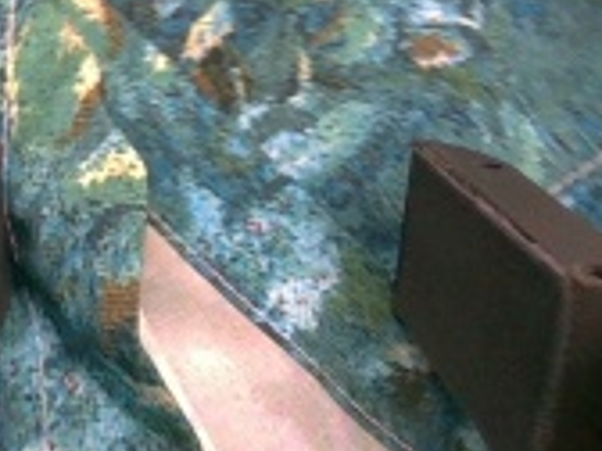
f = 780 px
> So how far away from us is the surface at <438, 245> in this picture?
0.094m.
> Distance of the surface at <546, 284> from the lens?
0.078m.
> Guess how far the surface at <19, 94> is from the lens.
0.095m.
> Quick one: depth of the surface at <1, 238>?
0.088m.
> Give me the range from the camera to the surface at <105, 366>.
0.089m.
> What depth would a depth sensor at the camera report for the surface at <431, 195>?
0.096m.
> What distance separates the surface at <41, 202> from the camera?
0.090m.
